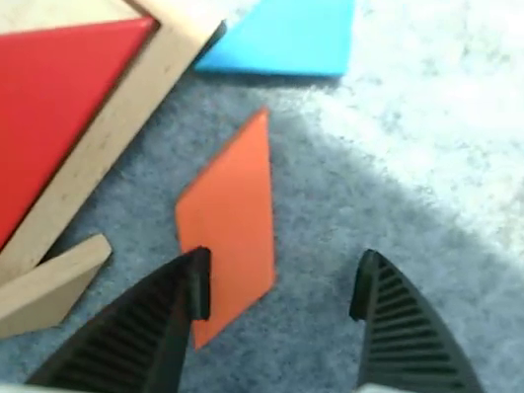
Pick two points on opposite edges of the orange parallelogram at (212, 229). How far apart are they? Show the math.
Physical span: about 2.6 cm
Edge pixels: (176, 231), (273, 227)
Span in the image = sqrt((273 - 176)^2 + (231 - 227)^2) = 97 px
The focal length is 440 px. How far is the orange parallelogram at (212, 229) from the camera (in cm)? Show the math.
Distance from the camera = focal length * physical span / span in the image = 440 * 2.6 / 97 = 11.8 cm
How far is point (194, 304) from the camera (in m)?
0.11
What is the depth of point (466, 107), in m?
0.11
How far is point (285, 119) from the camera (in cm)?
11.5
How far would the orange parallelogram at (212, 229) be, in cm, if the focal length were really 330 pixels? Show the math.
Distance from the camera = focal length * physical span / span in the image = 330 * 2.6 / 97 = 8.8 cm
